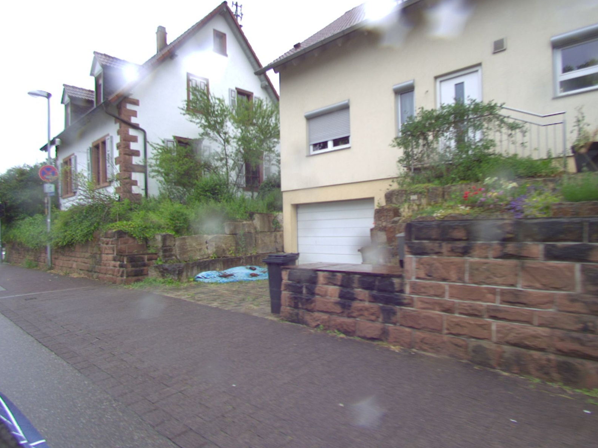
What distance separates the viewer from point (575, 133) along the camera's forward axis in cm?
705

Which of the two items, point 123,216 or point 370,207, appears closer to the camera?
point 370,207

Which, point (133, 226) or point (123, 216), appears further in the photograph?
point (123, 216)

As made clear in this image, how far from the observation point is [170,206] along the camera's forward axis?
12.1m

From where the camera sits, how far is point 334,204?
452 inches

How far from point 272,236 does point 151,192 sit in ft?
20.2

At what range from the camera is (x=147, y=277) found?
977 cm

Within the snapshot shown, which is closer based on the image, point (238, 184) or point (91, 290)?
point (91, 290)

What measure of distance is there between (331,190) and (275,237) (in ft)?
8.54

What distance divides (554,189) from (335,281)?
273 inches

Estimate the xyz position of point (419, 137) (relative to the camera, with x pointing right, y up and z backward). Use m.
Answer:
(2.64, 1.85, -8.19)

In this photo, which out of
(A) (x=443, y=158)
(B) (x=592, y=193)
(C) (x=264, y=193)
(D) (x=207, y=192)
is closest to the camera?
(B) (x=592, y=193)

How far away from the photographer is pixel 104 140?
16.0 m

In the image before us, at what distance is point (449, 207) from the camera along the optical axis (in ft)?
20.6

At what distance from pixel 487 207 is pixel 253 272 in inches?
266

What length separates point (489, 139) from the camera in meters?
6.95

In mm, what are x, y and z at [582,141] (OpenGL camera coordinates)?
(4442, 1263, -5816)

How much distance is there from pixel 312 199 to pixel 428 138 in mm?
4582

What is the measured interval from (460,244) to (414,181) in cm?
448

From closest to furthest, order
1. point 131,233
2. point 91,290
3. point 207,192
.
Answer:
point 91,290, point 131,233, point 207,192

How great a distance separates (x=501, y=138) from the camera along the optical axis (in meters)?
7.86

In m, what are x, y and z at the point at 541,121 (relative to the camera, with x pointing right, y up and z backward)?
(4.24, 1.73, -6.50)

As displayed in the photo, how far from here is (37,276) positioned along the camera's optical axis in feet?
39.8
